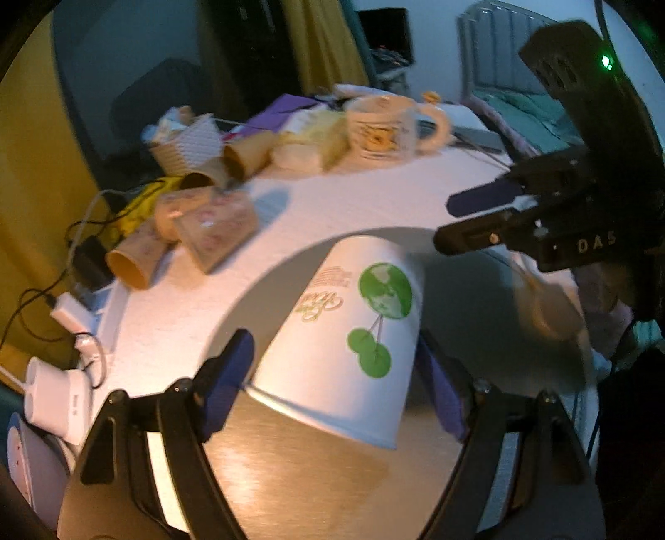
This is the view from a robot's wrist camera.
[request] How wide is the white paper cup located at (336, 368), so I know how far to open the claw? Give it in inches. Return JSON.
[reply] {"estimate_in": 1.9}
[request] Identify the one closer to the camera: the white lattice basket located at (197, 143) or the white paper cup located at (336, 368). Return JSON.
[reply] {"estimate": "white paper cup"}
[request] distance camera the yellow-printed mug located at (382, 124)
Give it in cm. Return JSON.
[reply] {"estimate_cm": 26.7}
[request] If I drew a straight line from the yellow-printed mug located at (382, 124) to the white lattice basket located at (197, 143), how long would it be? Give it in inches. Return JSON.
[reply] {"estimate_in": 11.7}
